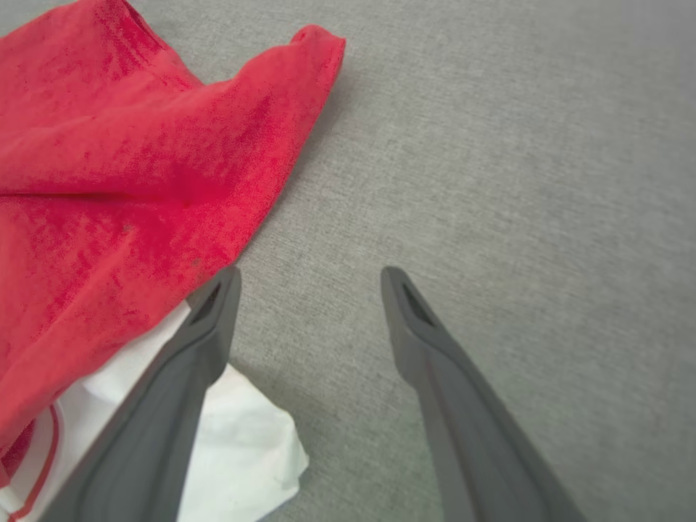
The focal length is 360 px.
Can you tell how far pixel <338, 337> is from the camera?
15.4 centimeters
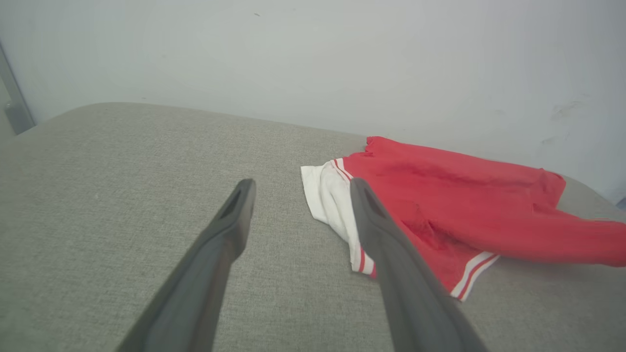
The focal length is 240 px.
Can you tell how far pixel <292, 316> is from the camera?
17.7 centimeters
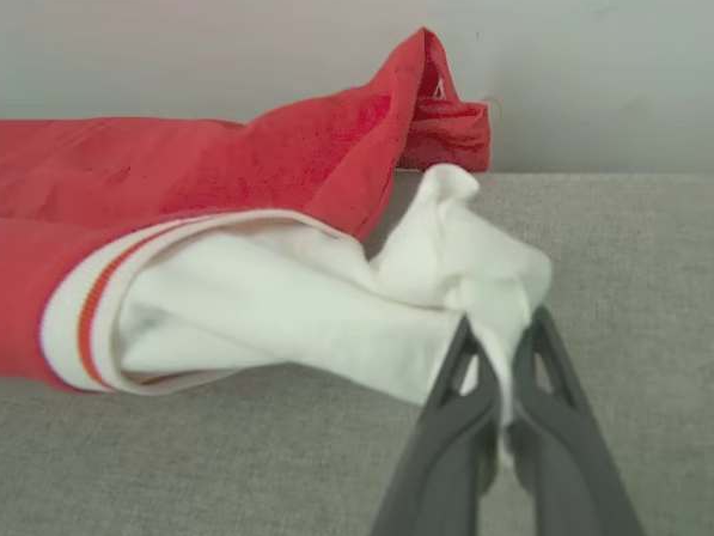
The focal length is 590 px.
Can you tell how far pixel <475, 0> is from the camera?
31.5 centimeters
